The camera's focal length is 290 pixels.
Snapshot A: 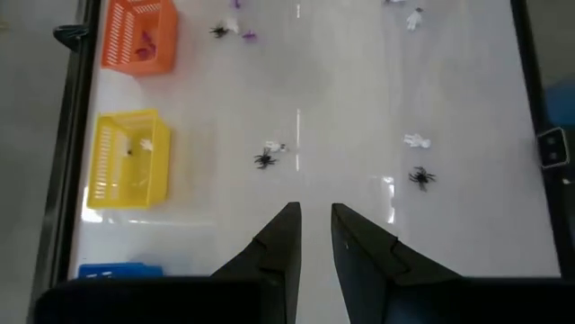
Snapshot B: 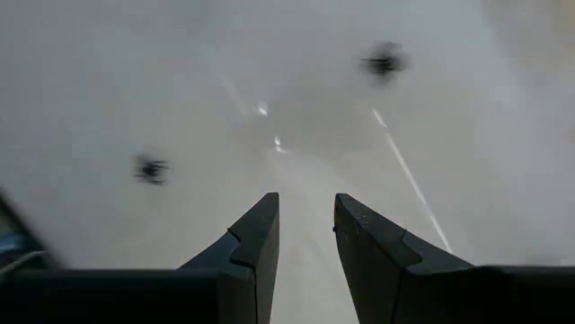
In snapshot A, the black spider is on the right.
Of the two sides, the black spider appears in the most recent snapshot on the left.
